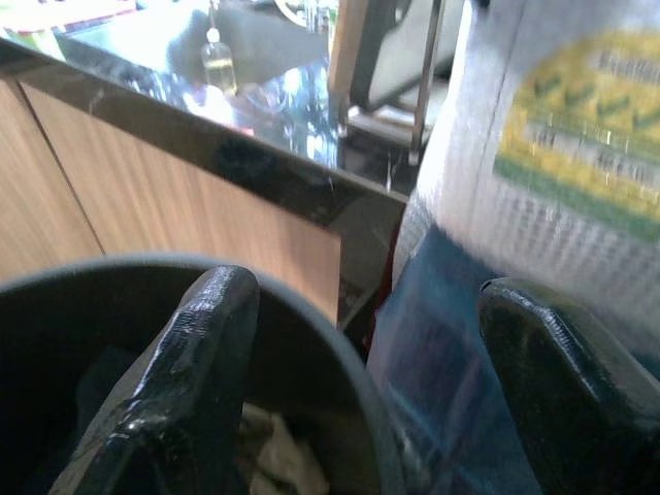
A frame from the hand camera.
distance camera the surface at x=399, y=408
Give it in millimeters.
Estimated at 435 millimeters.
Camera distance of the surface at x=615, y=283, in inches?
It's roughly 9 inches from the lens.
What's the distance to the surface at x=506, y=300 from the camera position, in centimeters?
The depth is 9 centimeters.
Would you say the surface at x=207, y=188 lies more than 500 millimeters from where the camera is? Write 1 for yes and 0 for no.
1
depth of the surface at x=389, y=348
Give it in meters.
I'd estimate 0.46 meters.
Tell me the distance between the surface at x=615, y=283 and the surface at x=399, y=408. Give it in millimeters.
~276 millimeters
